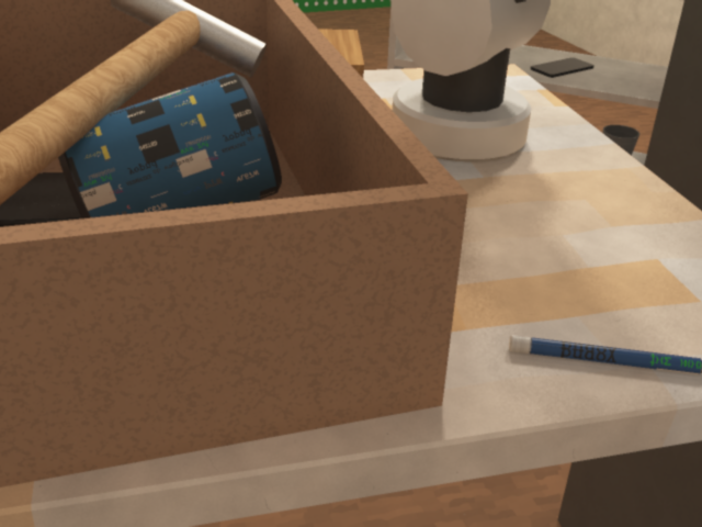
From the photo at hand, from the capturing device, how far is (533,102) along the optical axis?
0.792 metres

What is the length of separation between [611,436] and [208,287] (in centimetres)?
22.3

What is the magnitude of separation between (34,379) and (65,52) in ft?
1.207

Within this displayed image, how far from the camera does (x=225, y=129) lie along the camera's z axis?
1.435 feet

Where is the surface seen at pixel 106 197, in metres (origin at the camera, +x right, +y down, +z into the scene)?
(-0.129, -0.035, 0.427)

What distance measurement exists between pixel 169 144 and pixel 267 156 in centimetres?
5.3

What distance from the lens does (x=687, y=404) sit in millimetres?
417

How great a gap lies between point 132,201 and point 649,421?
0.967 feet

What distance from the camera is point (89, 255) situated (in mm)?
310

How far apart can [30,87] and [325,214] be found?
397mm

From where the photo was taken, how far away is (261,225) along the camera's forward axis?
0.325 meters

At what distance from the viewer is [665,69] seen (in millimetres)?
1949

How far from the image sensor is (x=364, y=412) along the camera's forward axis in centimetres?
39.5

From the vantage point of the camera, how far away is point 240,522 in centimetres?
134.5

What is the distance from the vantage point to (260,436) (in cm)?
38.4

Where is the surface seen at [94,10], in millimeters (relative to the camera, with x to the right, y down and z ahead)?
(-193, -191, 612)

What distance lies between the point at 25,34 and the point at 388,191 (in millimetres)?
394

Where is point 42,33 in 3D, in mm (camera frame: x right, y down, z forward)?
(-232, -172, 610)
